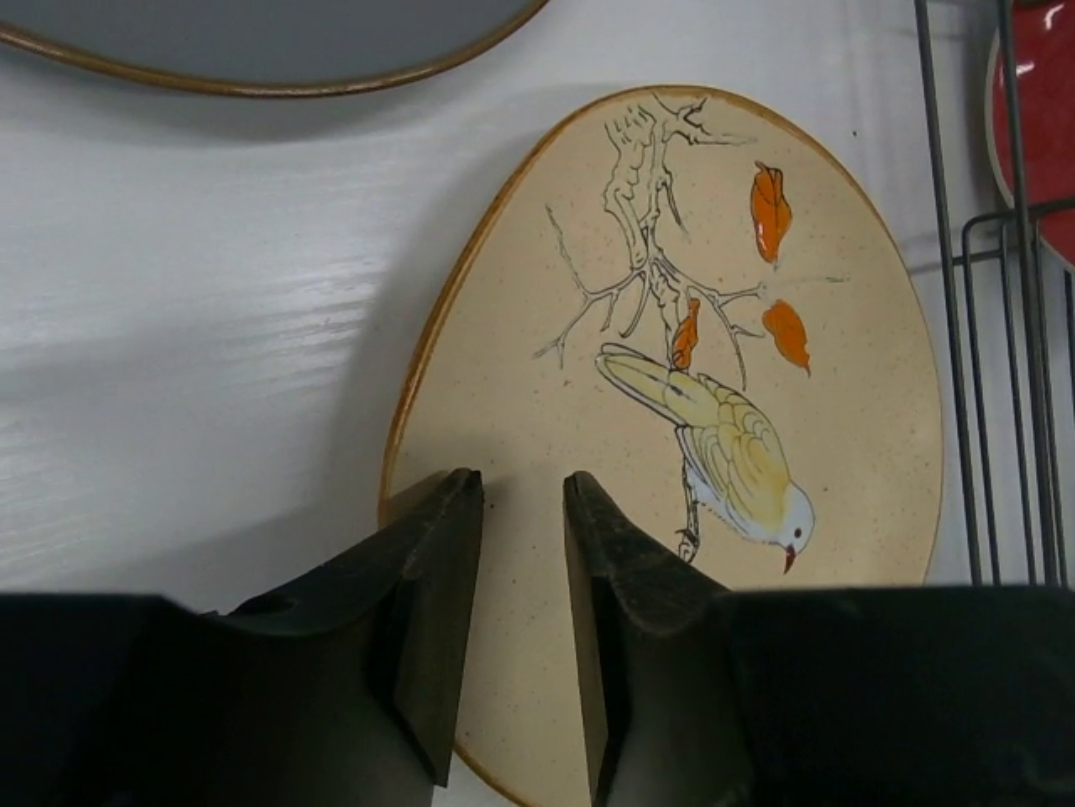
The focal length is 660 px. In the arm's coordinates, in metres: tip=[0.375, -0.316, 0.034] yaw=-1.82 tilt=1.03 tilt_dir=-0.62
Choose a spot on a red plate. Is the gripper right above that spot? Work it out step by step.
Red plate: pixel (1043, 160)
Where the gripper would land: (504, 483)
Offset right in the image: about 0.237 m
Offset up in the image: about 0.121 m
Image right, in the arm's axes = (cos(yaw), sin(yaw)) = (cos(-1.82), sin(-1.82)) = (-0.247, -0.969)
Image up, in the arm's axes = (-sin(yaw), cos(yaw)) = (0.969, -0.247)
Move = offset right * image right + offset up * image up = 0.237 * (-0.247, -0.969) + 0.121 * (0.969, -0.247) = (0.059, -0.260) m
Target = tip + move = (0.375, -0.316) + (0.059, -0.260) = (0.434, -0.576) m
Length of the move = sqrt(0.059^2 + (-0.260)^2) = 0.267 m
Lined up (within 0.02 m)? 0.267 >= 0.02, so no
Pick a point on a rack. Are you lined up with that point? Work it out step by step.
Rack: pixel (1001, 231)
Where the gripper would land: (504, 483)
Offset right in the image: about 0.249 m
Offset up in the image: about 0.100 m
Image right, in the arm's axes = (cos(yaw), sin(yaw)) = (cos(-1.82), sin(-1.82)) = (-0.247, -0.969)
Image up, in the arm's axes = (-sin(yaw), cos(yaw)) = (0.969, -0.247)
Move = offset right * image right + offset up * image up = 0.249 * (-0.247, -0.969) + 0.100 * (0.969, -0.247) = (0.035, -0.266) m
Target = tip + move = (0.375, -0.316) + (0.035, -0.266) = (0.410, -0.582) m
Length of the move = sqrt(0.035^2 + (-0.266)^2) = 0.268 m
Lined up (within 0.02 m)? 0.268 >= 0.02, so no
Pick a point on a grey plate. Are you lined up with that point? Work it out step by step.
Grey plate: pixel (204, 46)
Where the gripper would land: (504, 483)
Offset right in the image: about -0.065 m
Offset up in the image: about 0.084 m
Image right, in the arm's axes = (cos(yaw), sin(yaw)) = (cos(-1.82), sin(-1.82)) = (-0.247, -0.969)
Image up, in the arm's axes = (-sin(yaw), cos(yaw)) = (0.969, -0.247)
Move = offset right * image right + offset up * image up = -0.065 * (-0.247, -0.969) + 0.084 * (0.969, -0.247) = (0.097, 0.042) m
Target = tip + move = (0.375, -0.316) + (0.097, 0.042) = (0.472, -0.274) m
Length of the move = sqrt(0.097^2 + 0.042^2) = 0.106 m
Lined up (within 0.02 m)? 0.106 >= 0.02, so no
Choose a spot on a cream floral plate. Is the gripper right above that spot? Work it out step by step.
Cream floral plate: pixel (677, 315)
Where the gripper would land: (504, 483)
Offset right in the image: about 0.055 m
Offset up in the image: about 0.044 m
Image right, in the arm's axes = (cos(yaw), sin(yaw)) = (cos(-1.82), sin(-1.82)) = (-0.247, -0.969)
Image up, in the arm's axes = (-sin(yaw), cos(yaw)) = (0.969, -0.247)
Move = offset right * image right + offset up * image up = 0.055 * (-0.247, -0.969) + 0.044 * (0.969, -0.247) = (0.029, -0.064) m
Target = tip + move = (0.375, -0.316) + (0.029, -0.064) = (0.404, -0.380) m
Length of the move = sqrt(0.029^2 + (-0.064)^2) = 0.070 m
Lined up (within 0.02 m)? 0.070 >= 0.02, so no
